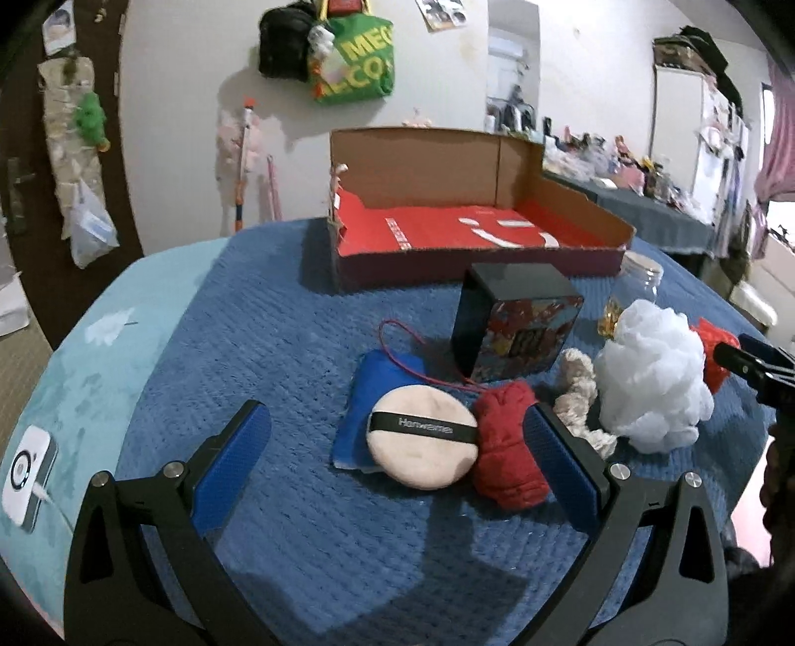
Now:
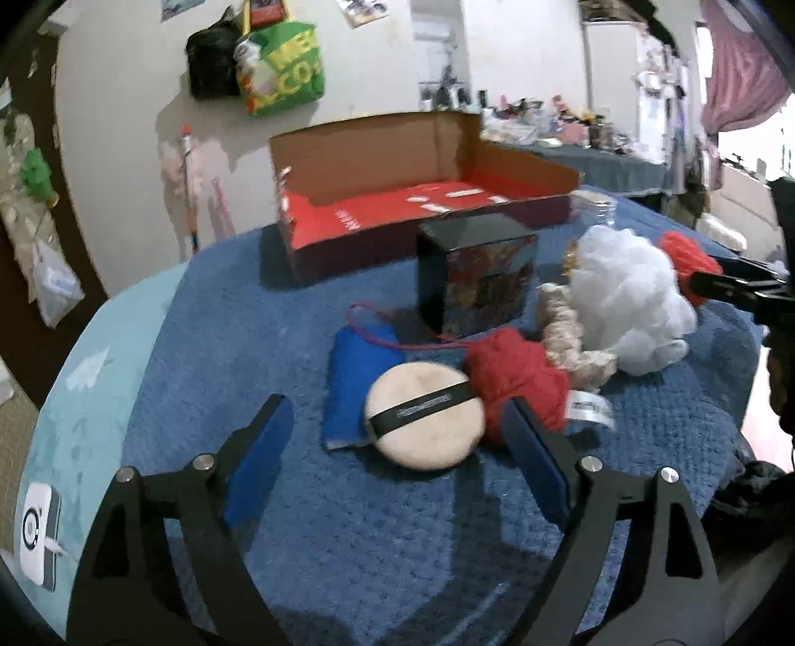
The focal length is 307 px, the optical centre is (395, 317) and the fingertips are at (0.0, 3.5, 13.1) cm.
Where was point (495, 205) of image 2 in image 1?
[546, 249]
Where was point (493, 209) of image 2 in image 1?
[545, 257]
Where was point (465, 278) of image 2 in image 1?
[505, 328]
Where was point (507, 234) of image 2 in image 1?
[554, 291]
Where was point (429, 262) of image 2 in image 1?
[471, 295]
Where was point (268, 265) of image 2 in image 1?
[309, 262]
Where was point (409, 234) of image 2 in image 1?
[457, 263]
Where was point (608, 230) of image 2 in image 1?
[651, 307]
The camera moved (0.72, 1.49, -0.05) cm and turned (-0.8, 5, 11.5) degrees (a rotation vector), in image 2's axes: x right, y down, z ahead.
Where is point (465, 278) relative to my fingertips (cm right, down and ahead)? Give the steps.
Same point in image 1: (505, 328)
Lens distortion: small
With the camera's turn undone = (505, 328) rotated by (0.8, -5, -11.5) degrees = (475, 305)
Shift in y = 305 - 278 = 27 px
Pixels from centre = 305 - 317 = -12 px
Depth = (focal length * move down - pixels from centre * move ahead) / shift = (307 * 1.49 - (-12) * (-0.05)) / 27 = (457.43 - 0.6) / 27 = 456.83 / 27 = 16.9 cm
Right of the camera = (x - centre x) * depth / focal length = (465 - 395) * 16.9 / 307 = 3.9 cm
Down from the camera = (y - centre y) * depth / focal length = (278 - 317) * 16.9 / 307 = -2.1 cm
From the fingertips = (right, down, depth) - fingertips = (3.9, -2.1, 16.9) - (0.0, 3.5, 13.1) = (3.9, -5.6, 3.8) cm
Is that point where the fingertips would close? no
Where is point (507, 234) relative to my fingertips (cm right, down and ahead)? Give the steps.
Same point in image 1: (554, 291)
Lens distortion: noticeable, but triangulation still works here
With the camera's turn undone = (554, 291) rotated by (0.8, -5, -11.5) degrees = (514, 260)
Shift in y = 260 - 234 = 26 px
Pixels from centre = 260 - 317 = -57 px
Depth = (focal length * move down - pixels from centre * move ahead) / shift = (307 * 1.49 - (-57) * (-0.05)) / 26 = (457.43 - 2.85) / 26 = 454.58 / 26 = 17.5 cm
Right of the camera: about 6.9 cm
Down from the camera: about -5.1 cm
From the fingertips = (right, down, depth) - fingertips = (6.9, -5.1, 17.5) - (0.0, 3.5, 13.1) = (6.9, -8.6, 4.4) cm
Is that point where the fingertips would close? no
